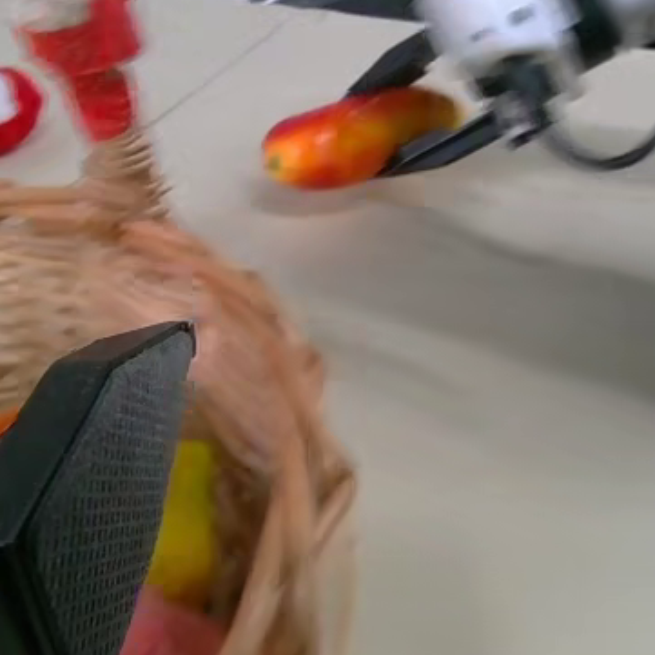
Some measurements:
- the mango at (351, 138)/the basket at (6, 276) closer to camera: The basket
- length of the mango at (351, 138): 10.8cm
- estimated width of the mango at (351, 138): 4.3cm
